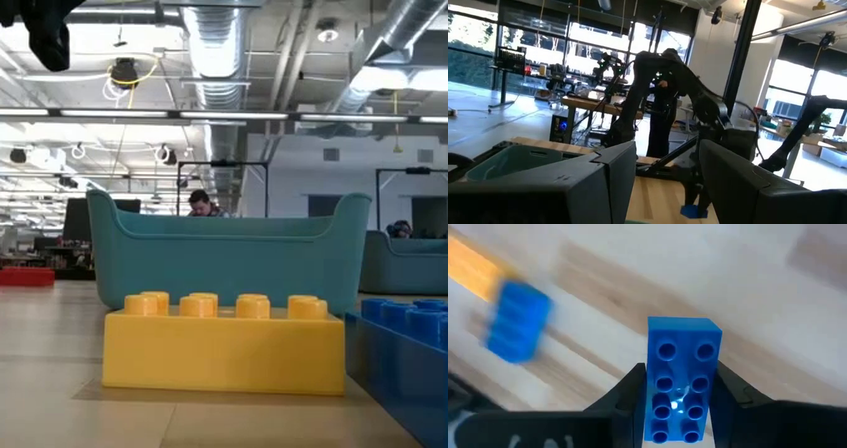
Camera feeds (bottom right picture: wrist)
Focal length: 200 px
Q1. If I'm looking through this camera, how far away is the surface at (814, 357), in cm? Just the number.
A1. 13.8

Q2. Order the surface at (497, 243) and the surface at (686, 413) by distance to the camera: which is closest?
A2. surface at (686, 413)

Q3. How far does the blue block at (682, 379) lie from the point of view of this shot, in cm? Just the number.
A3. 9.4

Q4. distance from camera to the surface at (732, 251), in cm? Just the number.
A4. 13.7

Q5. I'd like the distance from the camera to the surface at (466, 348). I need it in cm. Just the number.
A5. 20.1

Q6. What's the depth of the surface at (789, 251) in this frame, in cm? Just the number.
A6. 13.0

